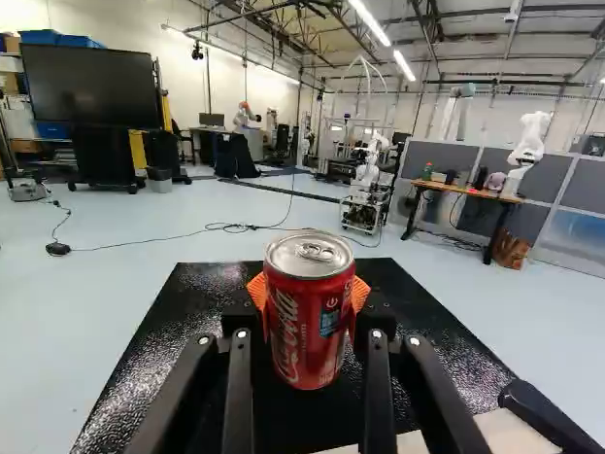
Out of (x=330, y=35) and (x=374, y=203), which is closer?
(x=374, y=203)

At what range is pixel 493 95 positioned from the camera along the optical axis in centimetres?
560.5

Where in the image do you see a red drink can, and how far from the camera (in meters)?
(310,315), 0.133 meters

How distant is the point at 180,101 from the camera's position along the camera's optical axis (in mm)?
5689

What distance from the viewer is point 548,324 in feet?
5.157

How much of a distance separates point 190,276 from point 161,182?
13.423ft

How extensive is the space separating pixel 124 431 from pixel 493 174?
3338mm

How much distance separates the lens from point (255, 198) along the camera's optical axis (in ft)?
13.200

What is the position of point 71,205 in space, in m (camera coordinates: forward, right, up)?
(2.951, -2.863, 0.260)

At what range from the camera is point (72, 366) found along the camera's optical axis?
1021 mm

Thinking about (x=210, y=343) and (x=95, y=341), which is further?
(x=95, y=341)

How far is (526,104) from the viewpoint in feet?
17.552

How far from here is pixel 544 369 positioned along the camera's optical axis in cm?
119.7

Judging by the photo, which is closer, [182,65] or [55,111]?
[55,111]

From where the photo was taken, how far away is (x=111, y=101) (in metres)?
2.923

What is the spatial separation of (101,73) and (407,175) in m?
3.904

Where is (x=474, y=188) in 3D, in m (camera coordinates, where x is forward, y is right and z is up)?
(2.671, 2.016, 0.452)

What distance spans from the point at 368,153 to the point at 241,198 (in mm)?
2223
